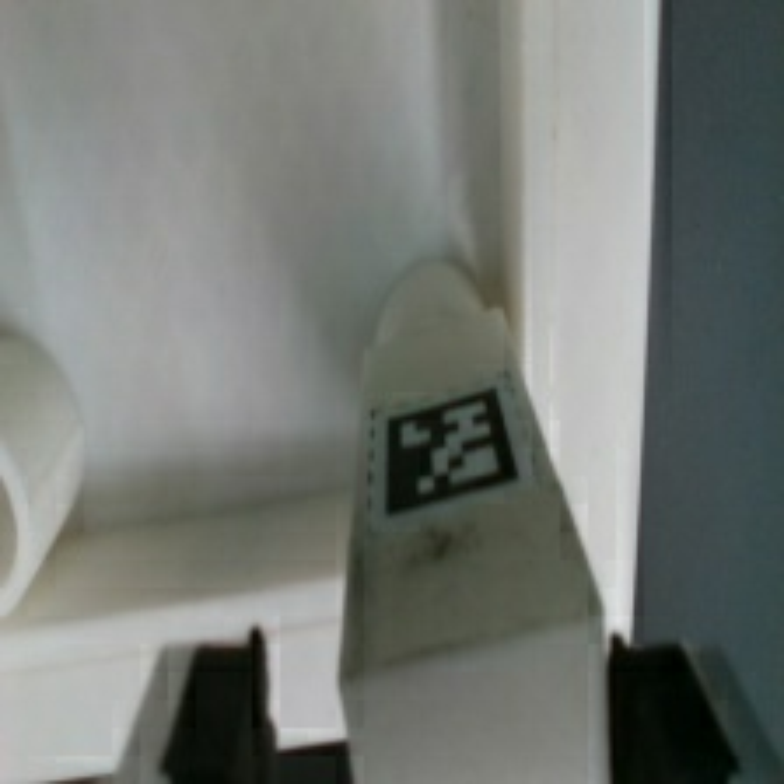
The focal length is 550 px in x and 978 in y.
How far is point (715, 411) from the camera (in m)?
0.159
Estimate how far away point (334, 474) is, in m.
0.160
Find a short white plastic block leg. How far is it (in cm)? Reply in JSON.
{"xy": [474, 642], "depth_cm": 6.6}
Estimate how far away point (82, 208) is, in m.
0.143
